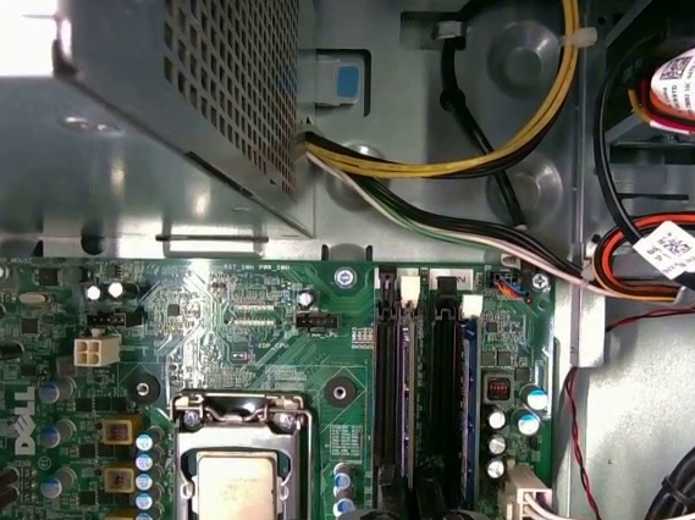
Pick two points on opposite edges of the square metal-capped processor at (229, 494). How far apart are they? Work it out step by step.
Actual size ≈ 3.0 cm
Endpoints: (196, 494), (276, 494)
Size in the image = 276 - 196 = 80 px
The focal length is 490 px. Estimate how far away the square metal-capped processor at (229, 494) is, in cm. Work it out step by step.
Depth = focal length * actual size / size in the image = 490 * 3.0 / 80 = 18.4 cm
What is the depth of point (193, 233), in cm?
17.9
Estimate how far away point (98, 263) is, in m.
0.182
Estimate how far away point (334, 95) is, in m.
0.190
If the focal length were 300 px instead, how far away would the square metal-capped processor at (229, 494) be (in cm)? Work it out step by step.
Depth = focal length * actual size / size in the image = 300 * 3.0 / 80 = 11.2 cm
